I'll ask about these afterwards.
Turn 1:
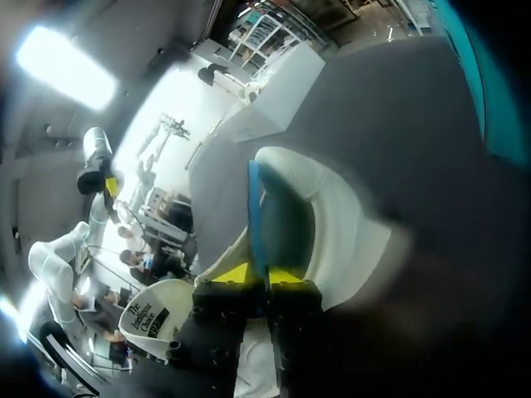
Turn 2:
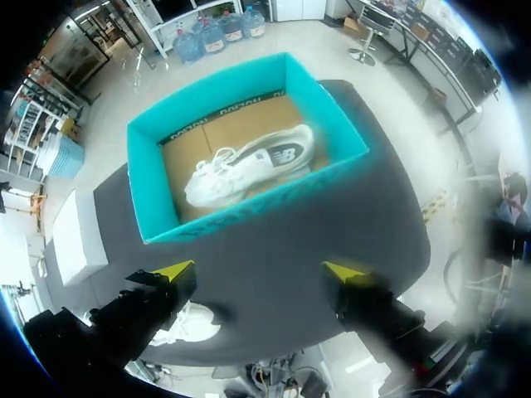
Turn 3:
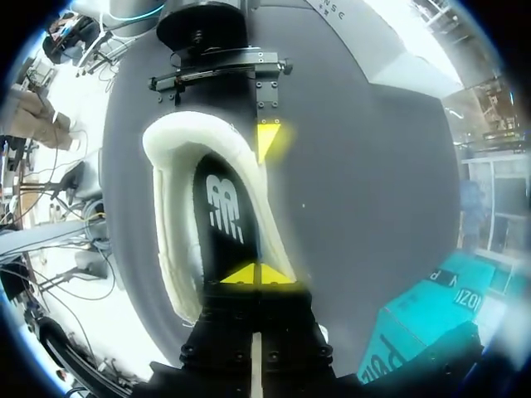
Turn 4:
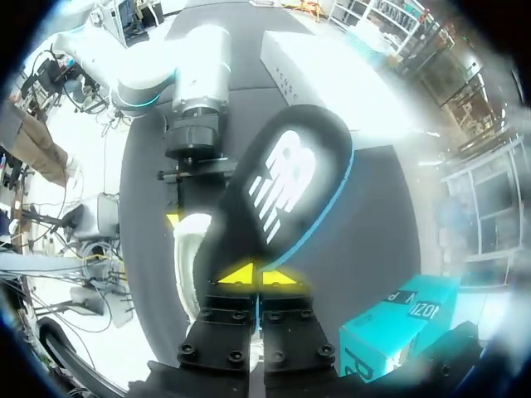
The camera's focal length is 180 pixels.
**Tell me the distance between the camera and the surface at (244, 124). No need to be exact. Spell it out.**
Thirteen inches.

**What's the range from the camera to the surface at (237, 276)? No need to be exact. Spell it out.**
Four inches.

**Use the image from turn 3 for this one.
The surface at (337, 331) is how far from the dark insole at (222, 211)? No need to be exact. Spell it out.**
Ten inches.

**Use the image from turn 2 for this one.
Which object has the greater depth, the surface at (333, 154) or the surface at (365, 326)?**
The surface at (333, 154).

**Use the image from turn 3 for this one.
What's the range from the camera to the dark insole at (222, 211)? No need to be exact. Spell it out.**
Five inches.

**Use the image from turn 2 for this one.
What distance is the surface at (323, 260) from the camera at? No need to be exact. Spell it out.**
Fourteen inches.

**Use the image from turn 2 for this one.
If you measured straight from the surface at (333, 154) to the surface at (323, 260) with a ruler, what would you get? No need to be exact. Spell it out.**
Nine inches.

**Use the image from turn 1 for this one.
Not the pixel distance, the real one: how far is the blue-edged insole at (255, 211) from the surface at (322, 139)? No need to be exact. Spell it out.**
Eight inches.

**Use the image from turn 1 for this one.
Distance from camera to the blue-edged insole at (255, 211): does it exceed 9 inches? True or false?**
False.

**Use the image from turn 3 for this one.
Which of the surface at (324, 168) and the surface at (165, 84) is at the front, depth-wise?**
The surface at (165, 84).

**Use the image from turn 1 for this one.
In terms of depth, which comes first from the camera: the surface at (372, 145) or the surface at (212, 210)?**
The surface at (372, 145).

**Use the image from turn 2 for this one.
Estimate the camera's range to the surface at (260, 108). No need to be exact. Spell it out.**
Seventeen inches.

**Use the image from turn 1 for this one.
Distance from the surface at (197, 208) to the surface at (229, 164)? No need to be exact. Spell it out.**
Ten inches.

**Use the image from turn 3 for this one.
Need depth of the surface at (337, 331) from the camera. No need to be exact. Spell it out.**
Eight inches.

